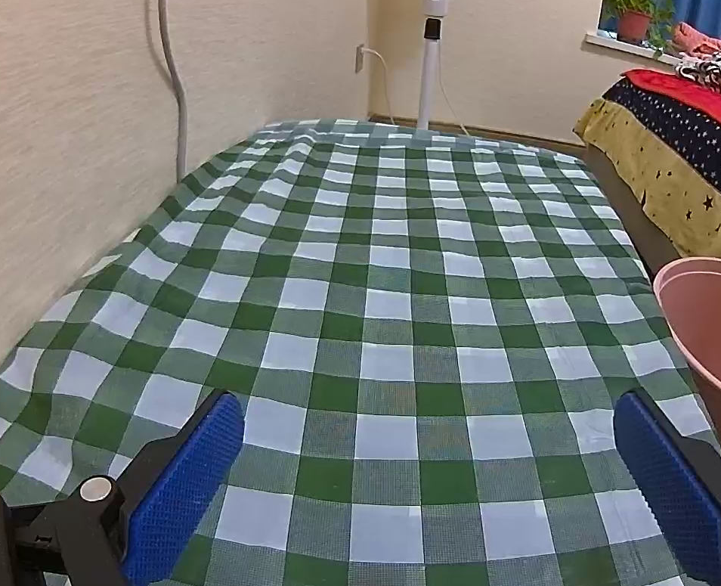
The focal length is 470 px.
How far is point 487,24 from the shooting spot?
4.467ft

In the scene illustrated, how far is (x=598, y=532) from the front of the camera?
18.3 cm

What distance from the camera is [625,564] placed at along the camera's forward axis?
0.17 metres

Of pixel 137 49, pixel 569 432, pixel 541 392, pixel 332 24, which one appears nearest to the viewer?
pixel 569 432

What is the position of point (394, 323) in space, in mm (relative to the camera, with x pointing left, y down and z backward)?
(-23, 21, -317)

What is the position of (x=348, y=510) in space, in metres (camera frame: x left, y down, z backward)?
(0.009, 0.103, -0.205)

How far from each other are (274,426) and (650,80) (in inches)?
42.33

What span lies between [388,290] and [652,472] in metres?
0.27

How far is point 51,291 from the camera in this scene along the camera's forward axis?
0.988 ft

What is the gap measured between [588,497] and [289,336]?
0.20 metres

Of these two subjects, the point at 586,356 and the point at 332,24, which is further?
the point at 332,24

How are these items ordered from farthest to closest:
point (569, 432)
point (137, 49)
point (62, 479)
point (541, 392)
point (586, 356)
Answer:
point (137, 49), point (586, 356), point (541, 392), point (569, 432), point (62, 479)

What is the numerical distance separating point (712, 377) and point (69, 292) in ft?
1.58

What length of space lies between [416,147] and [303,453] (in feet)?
1.56

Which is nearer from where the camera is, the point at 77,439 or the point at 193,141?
the point at 77,439

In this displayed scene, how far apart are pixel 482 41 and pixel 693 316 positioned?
1.32 meters

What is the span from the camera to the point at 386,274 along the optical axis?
1.185 feet

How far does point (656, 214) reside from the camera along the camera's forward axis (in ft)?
2.39

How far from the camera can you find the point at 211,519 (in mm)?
194

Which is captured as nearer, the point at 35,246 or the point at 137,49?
the point at 35,246

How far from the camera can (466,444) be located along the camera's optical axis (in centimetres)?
23.6

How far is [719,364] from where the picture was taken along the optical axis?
441 millimetres

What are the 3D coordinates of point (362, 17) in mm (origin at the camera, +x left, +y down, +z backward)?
(19, -803, -1198)
